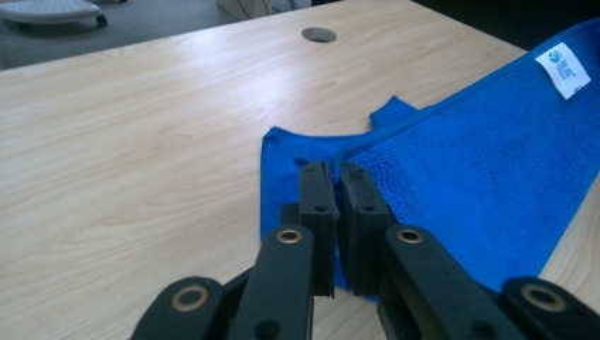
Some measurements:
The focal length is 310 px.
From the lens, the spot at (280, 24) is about 0.438 m away.
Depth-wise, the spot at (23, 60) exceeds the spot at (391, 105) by 1.000 m.
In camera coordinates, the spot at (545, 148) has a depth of 0.215 m.
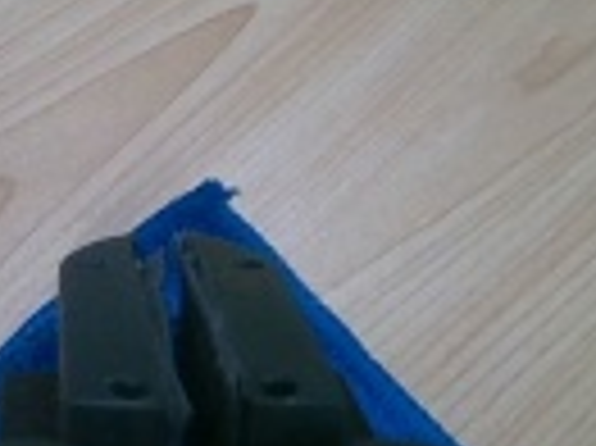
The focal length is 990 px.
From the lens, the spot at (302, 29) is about 0.228 m away.
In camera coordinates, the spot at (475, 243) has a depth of 0.216 m.
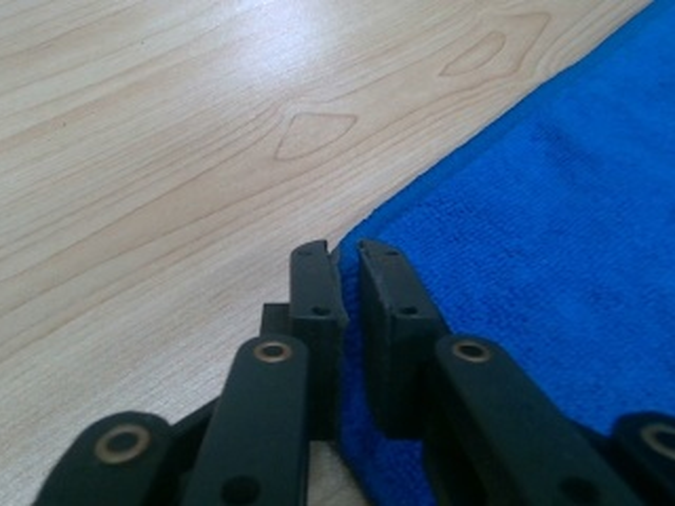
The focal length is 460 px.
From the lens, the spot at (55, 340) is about 0.102 m away.
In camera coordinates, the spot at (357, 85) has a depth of 0.155 m.
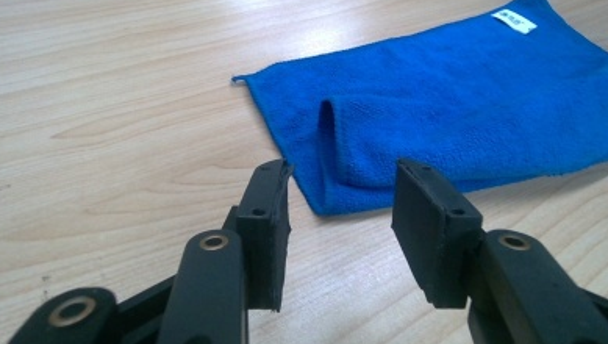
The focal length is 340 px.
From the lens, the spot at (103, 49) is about 0.232 m away.
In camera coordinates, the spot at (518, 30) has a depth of 0.291 m.
